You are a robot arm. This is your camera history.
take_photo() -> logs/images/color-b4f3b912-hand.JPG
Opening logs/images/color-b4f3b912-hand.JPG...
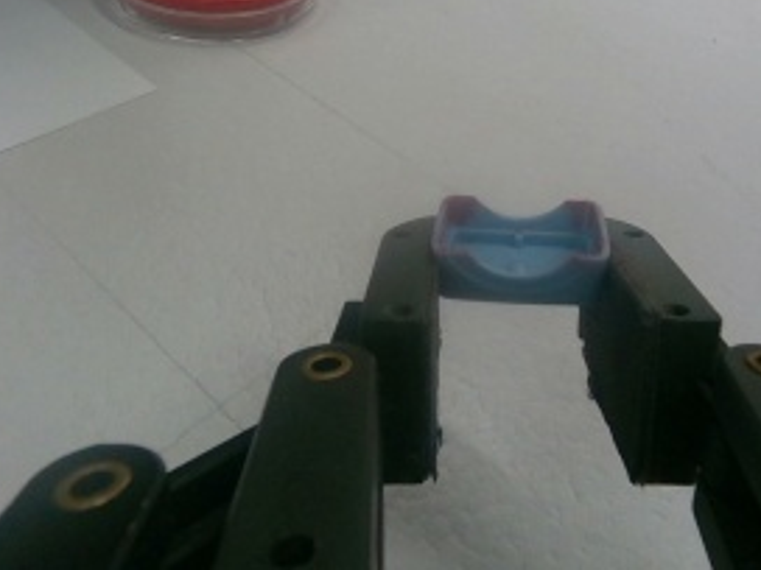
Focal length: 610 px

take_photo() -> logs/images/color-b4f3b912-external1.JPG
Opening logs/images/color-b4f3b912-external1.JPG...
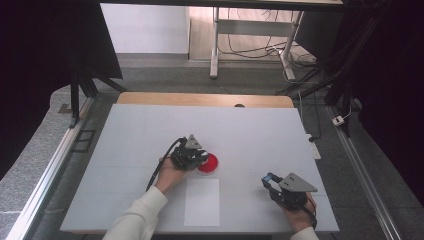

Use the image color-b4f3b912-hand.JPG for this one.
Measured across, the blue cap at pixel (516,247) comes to 1.2 cm.
